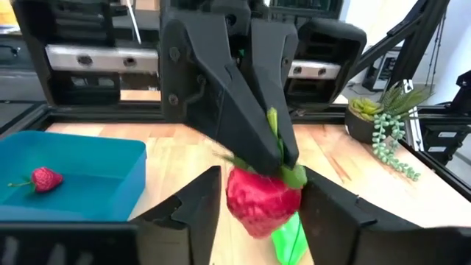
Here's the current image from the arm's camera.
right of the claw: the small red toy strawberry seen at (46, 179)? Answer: No.
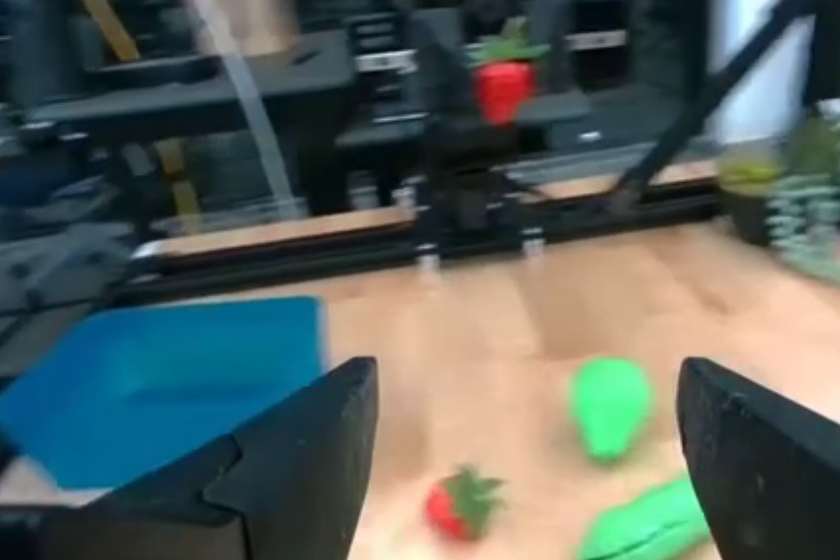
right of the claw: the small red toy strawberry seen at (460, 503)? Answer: No.
